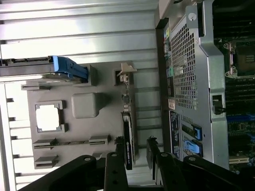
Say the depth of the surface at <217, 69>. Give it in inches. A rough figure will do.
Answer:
6 inches
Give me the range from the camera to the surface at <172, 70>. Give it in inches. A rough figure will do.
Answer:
11 inches
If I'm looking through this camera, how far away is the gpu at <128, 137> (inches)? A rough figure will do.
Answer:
10 inches
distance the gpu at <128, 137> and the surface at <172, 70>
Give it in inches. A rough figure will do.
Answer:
5 inches
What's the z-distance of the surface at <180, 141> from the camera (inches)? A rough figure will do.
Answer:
12 inches
